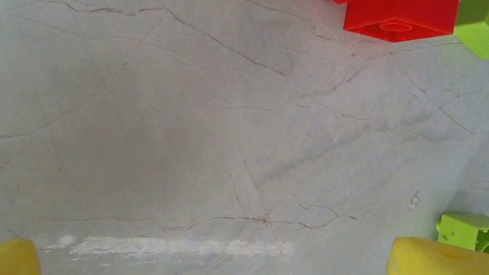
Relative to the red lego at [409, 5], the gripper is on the left.
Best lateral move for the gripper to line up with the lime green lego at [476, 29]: right.
